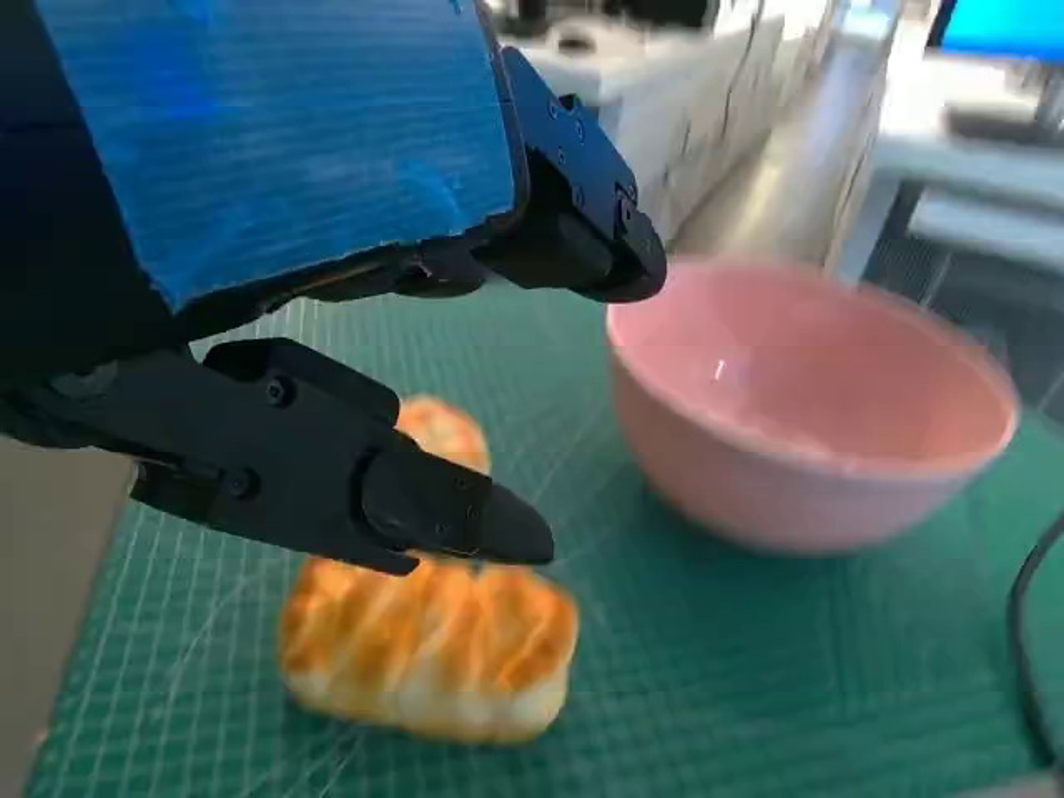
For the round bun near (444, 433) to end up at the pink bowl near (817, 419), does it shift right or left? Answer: right
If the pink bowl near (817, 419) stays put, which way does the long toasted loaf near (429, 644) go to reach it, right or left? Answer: right
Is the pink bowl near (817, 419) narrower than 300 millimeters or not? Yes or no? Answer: yes
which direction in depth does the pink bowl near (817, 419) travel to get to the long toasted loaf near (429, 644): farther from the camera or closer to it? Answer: closer
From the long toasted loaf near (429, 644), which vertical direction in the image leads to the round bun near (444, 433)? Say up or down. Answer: up
